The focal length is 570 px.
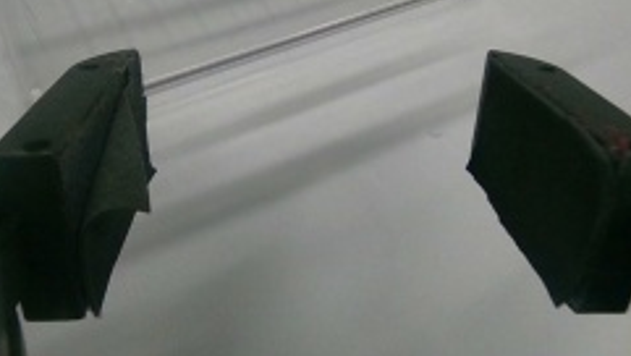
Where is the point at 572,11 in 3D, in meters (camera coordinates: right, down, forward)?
(0.092, -0.060, 0.203)

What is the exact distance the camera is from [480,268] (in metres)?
0.147

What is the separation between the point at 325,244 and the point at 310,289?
0.039 feet

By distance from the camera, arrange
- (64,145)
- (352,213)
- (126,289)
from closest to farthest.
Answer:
(64,145)
(126,289)
(352,213)

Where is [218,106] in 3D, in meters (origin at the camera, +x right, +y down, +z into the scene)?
(-0.027, -0.020, 0.153)

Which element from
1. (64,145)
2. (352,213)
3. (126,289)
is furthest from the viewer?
(352,213)

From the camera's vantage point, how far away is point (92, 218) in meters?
0.081

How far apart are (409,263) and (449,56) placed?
2.86 inches

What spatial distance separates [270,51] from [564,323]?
106mm

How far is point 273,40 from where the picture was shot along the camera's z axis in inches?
6.60

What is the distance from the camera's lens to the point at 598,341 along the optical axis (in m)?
0.144

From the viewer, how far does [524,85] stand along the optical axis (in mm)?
93

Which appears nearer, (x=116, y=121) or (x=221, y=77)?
(x=116, y=121)

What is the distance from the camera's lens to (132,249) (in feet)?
0.427

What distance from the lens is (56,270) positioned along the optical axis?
0.252ft

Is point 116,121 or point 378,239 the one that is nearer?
point 116,121

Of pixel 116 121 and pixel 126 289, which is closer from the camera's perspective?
pixel 116 121

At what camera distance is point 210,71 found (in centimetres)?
15.8

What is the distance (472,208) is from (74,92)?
107mm

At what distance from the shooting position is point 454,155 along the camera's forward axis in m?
0.162

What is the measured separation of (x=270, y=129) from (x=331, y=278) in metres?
0.043

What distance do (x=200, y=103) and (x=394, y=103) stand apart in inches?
2.21

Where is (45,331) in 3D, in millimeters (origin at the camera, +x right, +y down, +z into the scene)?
(-56, 32, 118)
